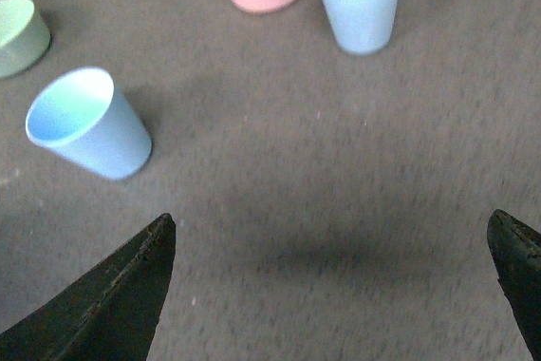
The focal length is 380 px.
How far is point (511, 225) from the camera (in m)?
0.090
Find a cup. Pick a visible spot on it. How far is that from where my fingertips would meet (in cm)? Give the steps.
Where the fingertips would meet: pixel (328, 222), depth ≈ 10.0 cm
Cup: pixel (103, 146), depth ≈ 30.1 cm
Forward = object depth - fingertip depth = 30.1 - 10.0 = 20.1 cm
Right of the fingertips ≈ -16.4 cm
Down from the fingertips ≈ -1.5 cm
Distance = √(forward² + right² + down²) = √(20.1² + (-16.4)² + (-1.5)²) = 26.0 cm
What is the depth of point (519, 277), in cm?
8.6
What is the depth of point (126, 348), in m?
0.076
